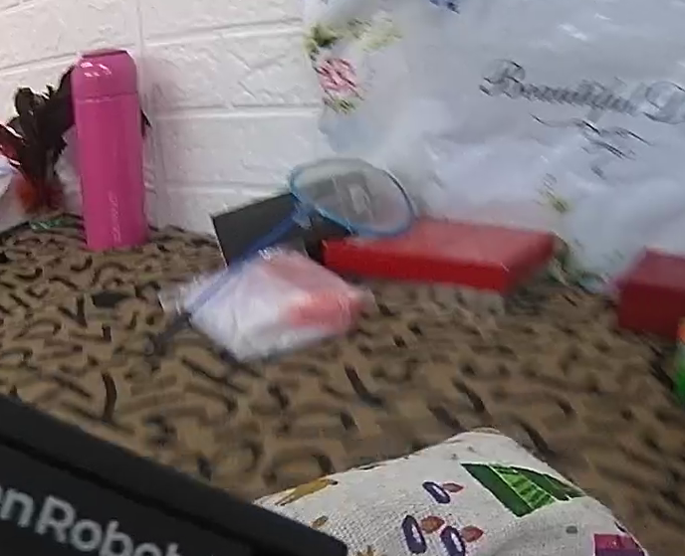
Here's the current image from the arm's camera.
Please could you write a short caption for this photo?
Assorted items on a brown and black patterned surface

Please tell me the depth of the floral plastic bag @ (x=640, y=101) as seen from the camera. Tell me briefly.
Close to 46.9 centimeters.

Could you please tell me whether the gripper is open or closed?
It isn't possible to tell, as the gripper's fingers can't be clearly seen in this photo.

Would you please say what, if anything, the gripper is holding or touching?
Nothing can be seen being held, though the photo doesn't clearly show the gripper's fingers.

